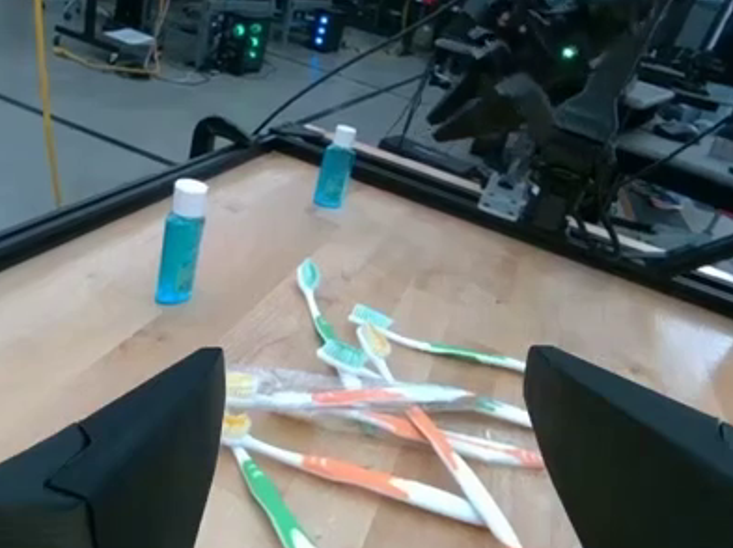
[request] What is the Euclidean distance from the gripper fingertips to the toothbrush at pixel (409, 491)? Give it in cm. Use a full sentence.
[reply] The straight-line distance between the gripper tips and the toothbrush at pixel (409, 491) is 24.6 cm.
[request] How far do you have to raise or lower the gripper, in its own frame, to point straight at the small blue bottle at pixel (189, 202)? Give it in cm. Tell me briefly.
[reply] Shift 4.7 cm down.
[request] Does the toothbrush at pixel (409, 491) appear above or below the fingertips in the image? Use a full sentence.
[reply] In the image, the toothbrush at pixel (409, 491) is below the fingertips.
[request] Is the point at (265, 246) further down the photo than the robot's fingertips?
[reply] No.
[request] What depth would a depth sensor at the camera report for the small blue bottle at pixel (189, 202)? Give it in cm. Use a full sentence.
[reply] Seen from the camera, the small blue bottle at pixel (189, 202) lies at a depth of 41.3 cm.
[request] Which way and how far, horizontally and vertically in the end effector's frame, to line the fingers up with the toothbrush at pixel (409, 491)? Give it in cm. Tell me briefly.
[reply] Shift 4.0 cm to the right and 17.4 cm down.
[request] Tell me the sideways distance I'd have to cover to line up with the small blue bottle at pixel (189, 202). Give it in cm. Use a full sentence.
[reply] Seen from the wrist camera, the small blue bottle at pixel (189, 202) is offset from the fingertips by 9.8 cm to the left.
